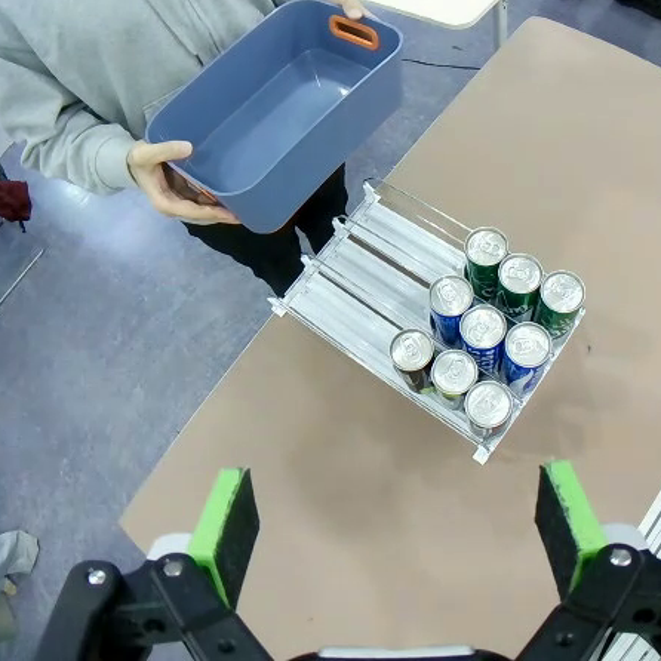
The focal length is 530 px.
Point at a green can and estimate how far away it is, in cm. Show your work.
Pixel: (562, 289)
Opposite edges: (541, 294), (578, 313)
Apparent size = √((578 - 541)² + (313 - 294)²) = 42 px
Real size ≈ 4.7 cm
Depth = focal length × real size / apparent size = 530 × 4.7 / 42 = 59.3 cm
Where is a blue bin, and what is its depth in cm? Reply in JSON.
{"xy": [274, 113], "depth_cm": 66.2}
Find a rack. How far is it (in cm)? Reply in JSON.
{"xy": [360, 291], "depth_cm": 77.4}
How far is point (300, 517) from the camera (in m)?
0.674
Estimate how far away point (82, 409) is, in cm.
176.7
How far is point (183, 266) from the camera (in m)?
1.929
